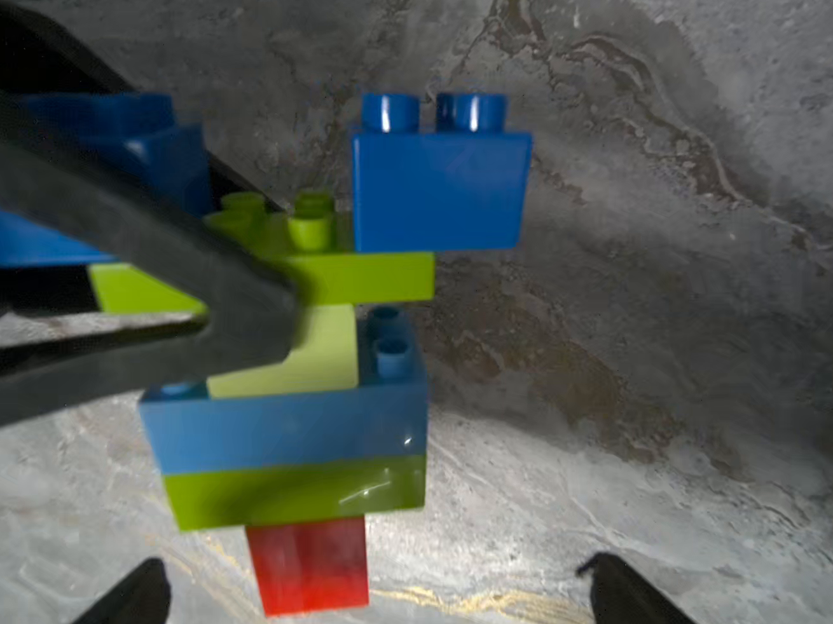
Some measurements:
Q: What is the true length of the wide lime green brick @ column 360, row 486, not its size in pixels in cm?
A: That's around 6.2 cm.
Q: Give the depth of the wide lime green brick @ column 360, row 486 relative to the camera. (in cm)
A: Approximately 10.9 cm.
